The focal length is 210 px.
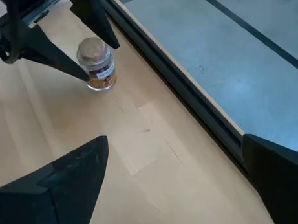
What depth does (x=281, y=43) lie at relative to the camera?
1.539 m

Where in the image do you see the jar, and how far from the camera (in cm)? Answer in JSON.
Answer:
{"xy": [97, 63], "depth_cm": 23.7}

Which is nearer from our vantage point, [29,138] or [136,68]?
[29,138]

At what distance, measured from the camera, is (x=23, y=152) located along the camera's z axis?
236 mm

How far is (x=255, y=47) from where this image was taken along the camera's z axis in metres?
1.518

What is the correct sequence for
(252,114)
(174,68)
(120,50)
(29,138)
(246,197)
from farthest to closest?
(252,114) → (120,50) → (174,68) → (29,138) → (246,197)

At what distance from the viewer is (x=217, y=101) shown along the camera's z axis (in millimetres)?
1288

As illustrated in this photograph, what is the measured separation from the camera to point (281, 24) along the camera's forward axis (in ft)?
5.380

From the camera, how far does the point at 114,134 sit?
246 millimetres

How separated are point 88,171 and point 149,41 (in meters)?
0.251

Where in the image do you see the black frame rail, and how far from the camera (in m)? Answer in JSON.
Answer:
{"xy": [185, 101], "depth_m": 0.262}

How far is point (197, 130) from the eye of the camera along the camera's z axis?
0.247m

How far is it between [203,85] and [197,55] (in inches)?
10.35

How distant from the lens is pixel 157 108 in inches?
10.36

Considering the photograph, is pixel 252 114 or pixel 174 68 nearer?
pixel 174 68

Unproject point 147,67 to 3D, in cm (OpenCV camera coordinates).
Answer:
(-0.3, -6.2, 29.6)

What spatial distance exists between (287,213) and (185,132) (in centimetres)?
17.2

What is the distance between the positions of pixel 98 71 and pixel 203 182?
0.556 ft

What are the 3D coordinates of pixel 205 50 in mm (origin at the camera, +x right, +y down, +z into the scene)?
(406, -446, 1505)
